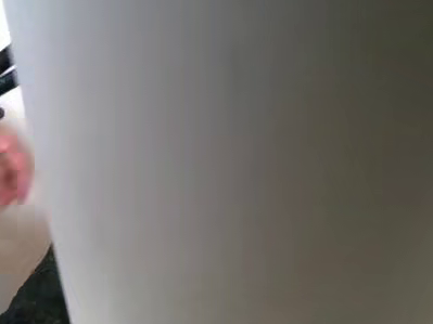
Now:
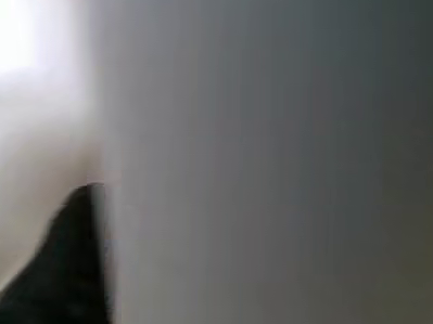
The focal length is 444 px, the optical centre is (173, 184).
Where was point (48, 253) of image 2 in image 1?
on the gripper
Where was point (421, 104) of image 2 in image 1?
out of view
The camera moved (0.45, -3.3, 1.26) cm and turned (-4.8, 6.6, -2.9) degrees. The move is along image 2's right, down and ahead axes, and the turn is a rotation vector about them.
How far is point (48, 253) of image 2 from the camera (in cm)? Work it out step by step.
In image 1: it moves with the camera, so can't triangulate
Depth by eye ~ 6.6 cm
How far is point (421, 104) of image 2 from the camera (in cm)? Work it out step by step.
In image 1: out of view, so can't triangulate
Depth by eye ~ 3.6 cm
